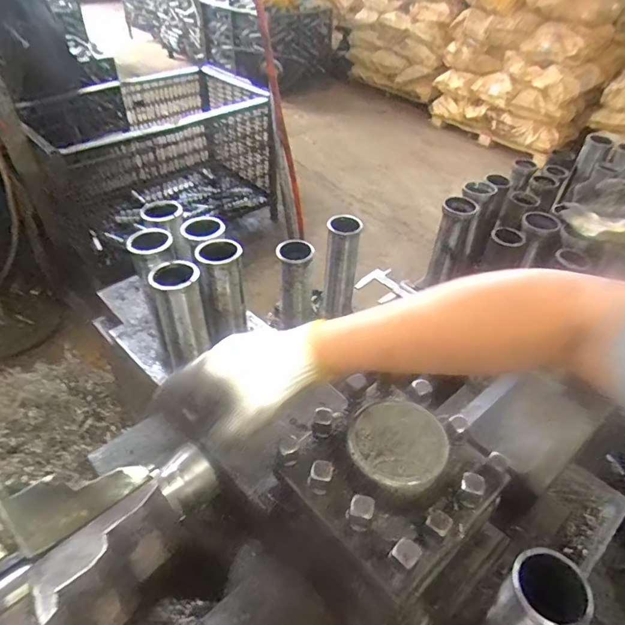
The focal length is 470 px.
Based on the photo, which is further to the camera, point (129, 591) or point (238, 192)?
point (238, 192)

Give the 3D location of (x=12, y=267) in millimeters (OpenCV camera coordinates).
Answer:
(-1202, -182, 1885)

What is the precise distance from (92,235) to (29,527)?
1959 mm

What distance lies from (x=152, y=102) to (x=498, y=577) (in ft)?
8.83

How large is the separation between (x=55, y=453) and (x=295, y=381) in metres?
0.97

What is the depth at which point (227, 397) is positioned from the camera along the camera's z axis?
396mm

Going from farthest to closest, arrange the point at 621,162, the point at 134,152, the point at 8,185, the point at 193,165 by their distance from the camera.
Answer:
the point at 193,165 → the point at 134,152 → the point at 8,185 → the point at 621,162

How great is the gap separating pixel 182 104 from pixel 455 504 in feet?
8.91

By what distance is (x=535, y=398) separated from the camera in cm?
53.4

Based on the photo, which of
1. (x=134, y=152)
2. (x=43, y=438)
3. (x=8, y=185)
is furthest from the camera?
(x=134, y=152)

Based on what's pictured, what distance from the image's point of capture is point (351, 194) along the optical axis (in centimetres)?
272.4

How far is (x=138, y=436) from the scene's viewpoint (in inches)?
24.03

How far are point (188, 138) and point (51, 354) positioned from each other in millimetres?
1175

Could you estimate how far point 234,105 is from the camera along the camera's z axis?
2352mm

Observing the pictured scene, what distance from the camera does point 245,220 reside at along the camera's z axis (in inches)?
97.34

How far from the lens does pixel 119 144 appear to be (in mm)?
2072

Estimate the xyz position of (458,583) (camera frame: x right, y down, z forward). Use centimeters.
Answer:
(14.6, 27.1, 46.9)

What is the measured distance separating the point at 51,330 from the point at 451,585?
1969mm

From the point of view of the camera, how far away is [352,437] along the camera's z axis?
38.7cm

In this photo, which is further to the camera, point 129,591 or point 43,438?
point 43,438

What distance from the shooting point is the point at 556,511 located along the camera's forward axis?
1.879 ft

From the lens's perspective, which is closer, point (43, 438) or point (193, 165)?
point (43, 438)

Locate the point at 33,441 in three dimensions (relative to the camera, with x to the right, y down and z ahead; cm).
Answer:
(-65.5, 30.4, 110.5)
